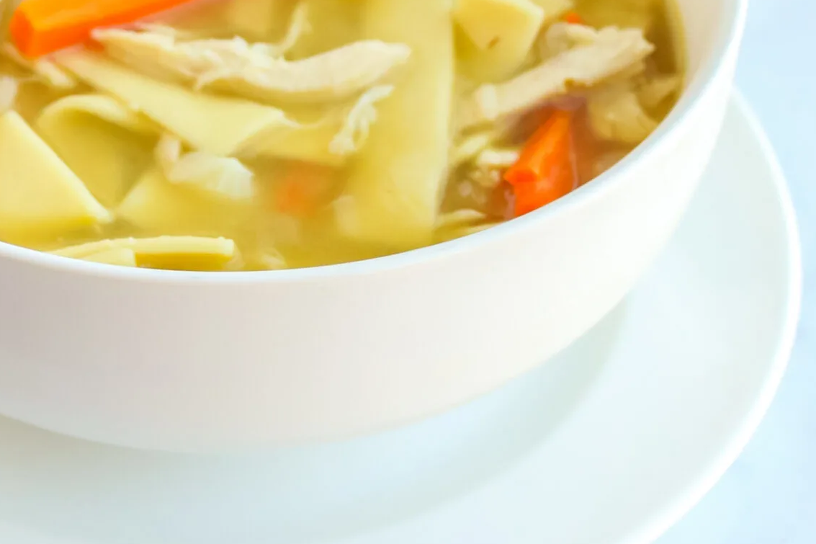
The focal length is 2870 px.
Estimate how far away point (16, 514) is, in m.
0.400
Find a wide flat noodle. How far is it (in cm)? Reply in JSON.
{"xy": [409, 109], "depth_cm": 42.6}
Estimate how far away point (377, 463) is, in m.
0.408
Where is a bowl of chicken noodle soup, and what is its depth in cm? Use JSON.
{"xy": [215, 43], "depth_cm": 43.7}
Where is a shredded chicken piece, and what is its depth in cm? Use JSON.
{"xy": [254, 62], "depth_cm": 43.4}
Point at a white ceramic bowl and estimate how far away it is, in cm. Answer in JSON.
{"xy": [162, 316], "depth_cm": 36.8}
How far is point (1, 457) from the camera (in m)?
0.410
